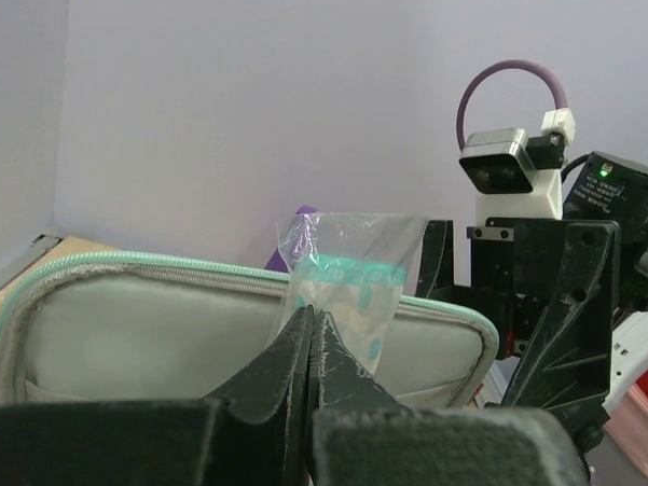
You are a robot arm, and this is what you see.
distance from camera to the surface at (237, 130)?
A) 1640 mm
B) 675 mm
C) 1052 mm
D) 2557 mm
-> B)
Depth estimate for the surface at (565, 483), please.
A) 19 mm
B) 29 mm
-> B)
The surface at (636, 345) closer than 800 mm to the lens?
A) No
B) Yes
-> B)
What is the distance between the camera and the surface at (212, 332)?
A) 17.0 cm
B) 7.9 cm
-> A)
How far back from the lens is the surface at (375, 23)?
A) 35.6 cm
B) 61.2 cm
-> B)
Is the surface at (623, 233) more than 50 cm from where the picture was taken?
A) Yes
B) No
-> B)
